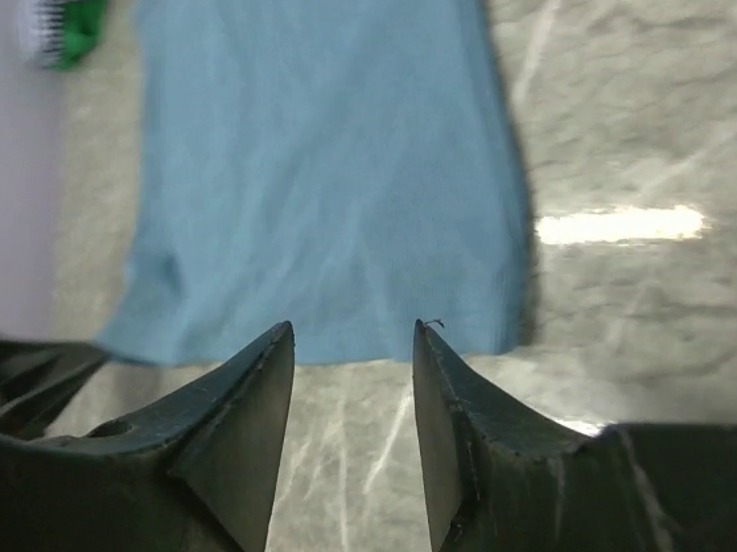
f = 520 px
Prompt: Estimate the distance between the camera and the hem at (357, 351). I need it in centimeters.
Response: 26.4 centimetres

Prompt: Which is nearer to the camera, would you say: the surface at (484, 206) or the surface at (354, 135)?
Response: the surface at (484, 206)

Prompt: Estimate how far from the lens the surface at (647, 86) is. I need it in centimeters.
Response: 17.2 centimetres

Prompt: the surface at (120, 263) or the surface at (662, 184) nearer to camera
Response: the surface at (662, 184)

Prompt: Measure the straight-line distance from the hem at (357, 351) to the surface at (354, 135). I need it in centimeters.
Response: 11.4 centimetres

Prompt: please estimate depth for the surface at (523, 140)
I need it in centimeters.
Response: 20.4 centimetres

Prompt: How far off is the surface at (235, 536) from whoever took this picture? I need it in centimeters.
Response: 9.0 centimetres

